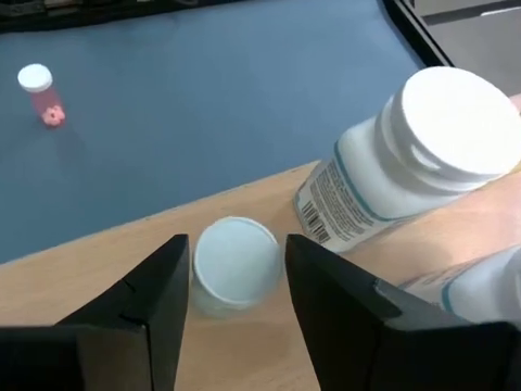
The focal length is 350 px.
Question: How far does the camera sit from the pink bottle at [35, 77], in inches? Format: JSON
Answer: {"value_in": 11.9}

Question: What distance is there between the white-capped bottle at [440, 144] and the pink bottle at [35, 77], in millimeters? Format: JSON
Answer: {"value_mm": 307}

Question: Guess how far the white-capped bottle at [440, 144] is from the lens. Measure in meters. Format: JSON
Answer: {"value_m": 0.101}

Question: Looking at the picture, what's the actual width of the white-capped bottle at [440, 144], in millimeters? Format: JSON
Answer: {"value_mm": 37}

